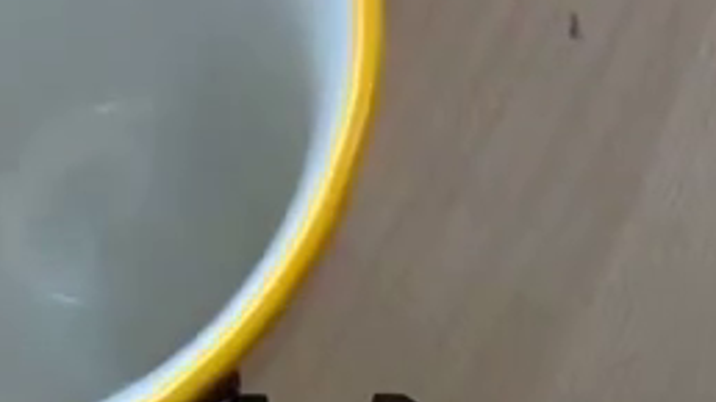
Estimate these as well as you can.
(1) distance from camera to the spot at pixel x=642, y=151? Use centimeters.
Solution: Roughly 18.9cm.
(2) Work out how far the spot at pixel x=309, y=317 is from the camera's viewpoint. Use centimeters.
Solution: Roughly 17.6cm.
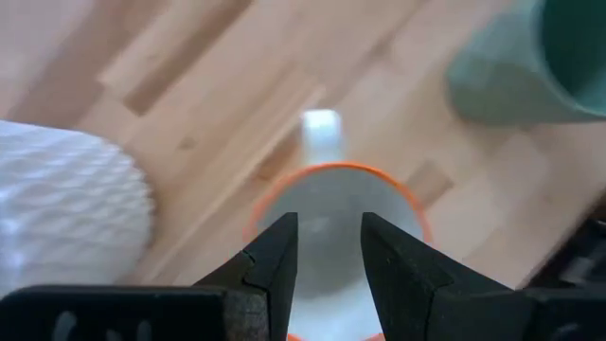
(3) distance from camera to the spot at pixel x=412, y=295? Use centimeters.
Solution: Roughly 6.8cm.
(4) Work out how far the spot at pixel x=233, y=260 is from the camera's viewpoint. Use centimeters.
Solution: Roughly 6.8cm.
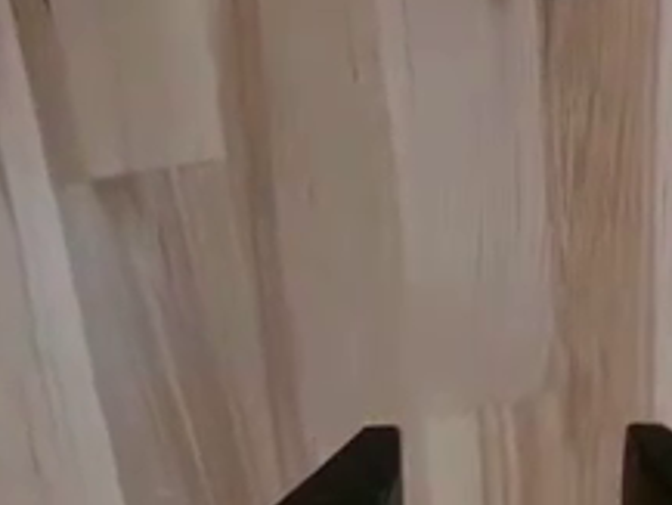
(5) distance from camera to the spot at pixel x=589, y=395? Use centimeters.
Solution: Roughly 30.8cm.
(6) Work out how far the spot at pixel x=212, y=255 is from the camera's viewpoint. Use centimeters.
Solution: Roughly 27.1cm.
